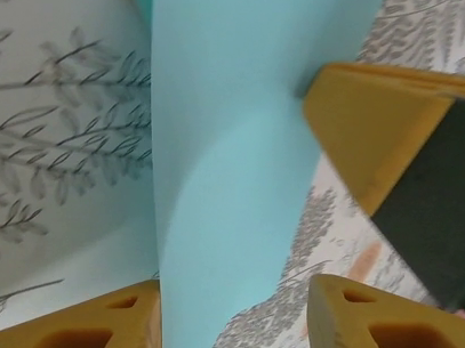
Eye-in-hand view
the paper at (258,29) in-plane gripper correction = right 0.5 centimeters, up 4.6 centimeters
distance camera to the paper at (258,29) = 11.4 centimeters
